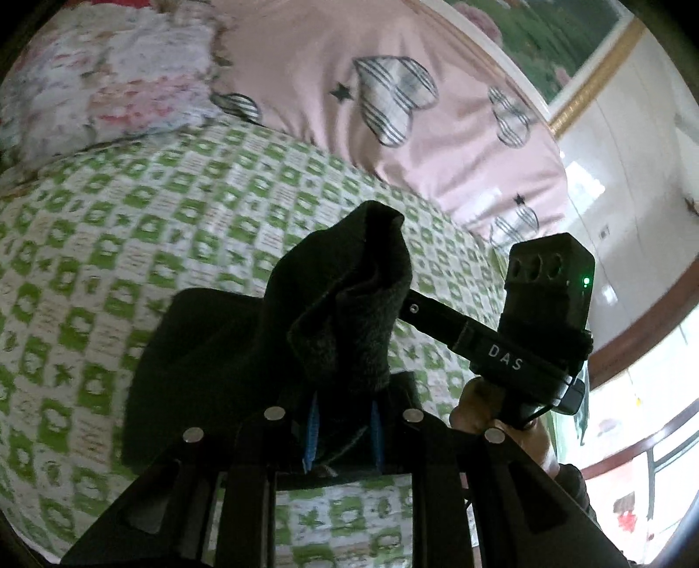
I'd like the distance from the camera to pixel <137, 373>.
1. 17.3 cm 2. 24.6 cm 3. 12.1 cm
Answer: 1
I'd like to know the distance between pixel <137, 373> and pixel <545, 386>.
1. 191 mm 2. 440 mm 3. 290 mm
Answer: 3
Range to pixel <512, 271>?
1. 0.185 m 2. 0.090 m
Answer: 1
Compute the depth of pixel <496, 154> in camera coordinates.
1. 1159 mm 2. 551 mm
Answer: 2
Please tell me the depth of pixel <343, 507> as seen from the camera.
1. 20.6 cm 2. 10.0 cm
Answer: 1
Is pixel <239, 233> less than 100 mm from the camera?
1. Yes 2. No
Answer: 2
